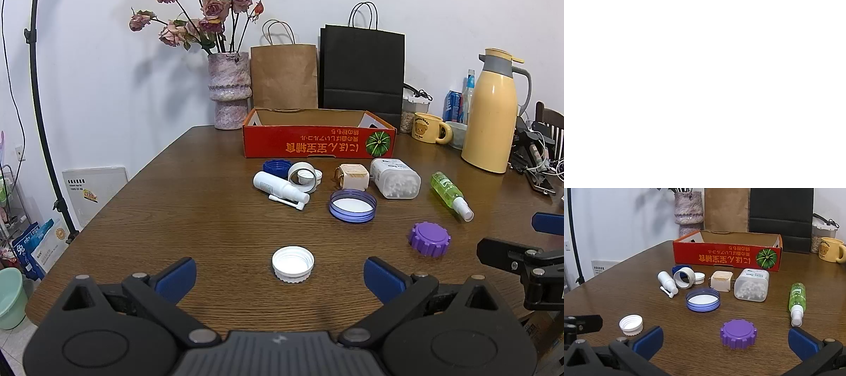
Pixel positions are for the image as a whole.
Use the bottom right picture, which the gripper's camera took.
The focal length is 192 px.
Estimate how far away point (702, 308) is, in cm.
34.2
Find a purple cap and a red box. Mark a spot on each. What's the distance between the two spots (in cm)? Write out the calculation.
Purple cap: at (738, 333), depth ≈ 26.5 cm
Red box: at (727, 255), depth ≈ 54.8 cm
Gap in the image plane ≈ 15.2 cm
Depth gap = 54.8 - 26.5 = 28.3 cm
Total distance = √(gap in the image plane² + depth gap²) = √(15.2² + 28.3²) = 32.1 cm
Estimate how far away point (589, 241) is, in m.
1.15
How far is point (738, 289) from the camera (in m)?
0.38
